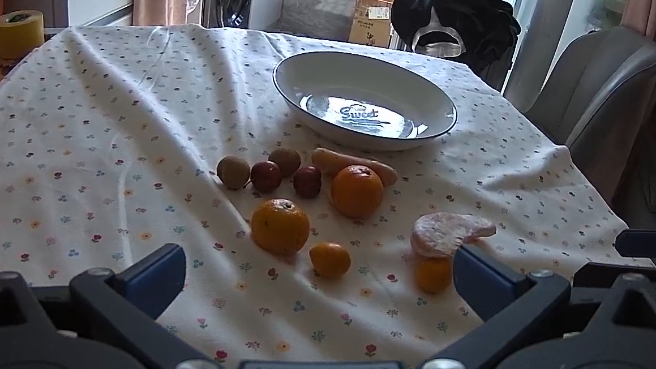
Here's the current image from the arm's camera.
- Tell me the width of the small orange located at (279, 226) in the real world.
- That'd be about 4.0 cm.
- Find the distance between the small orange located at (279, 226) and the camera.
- Depth: 27.7 cm.
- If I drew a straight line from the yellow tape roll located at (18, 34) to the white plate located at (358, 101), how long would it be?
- It comes to 48.0 cm.
